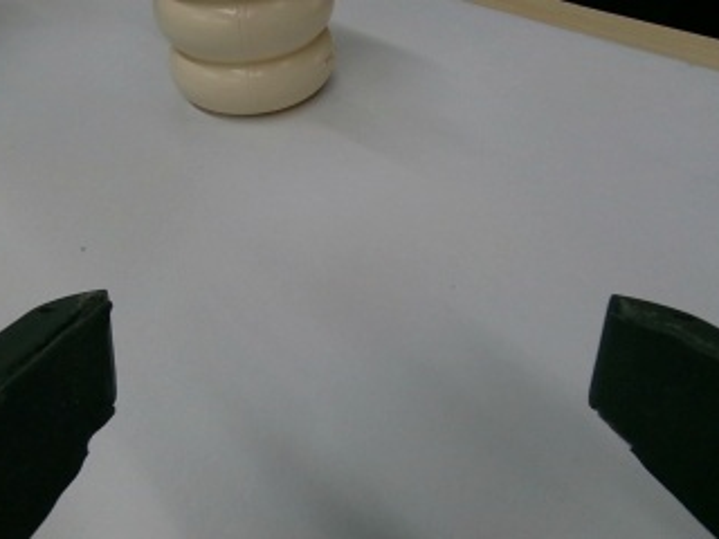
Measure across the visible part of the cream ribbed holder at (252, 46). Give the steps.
True size ~ 9.3 cm
Opposite edges: (171, 57), (333, 57)
Size in the image = 333 - 171 = 162 px
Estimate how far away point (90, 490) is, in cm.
15.9
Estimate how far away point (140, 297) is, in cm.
20.9
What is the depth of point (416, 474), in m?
0.154
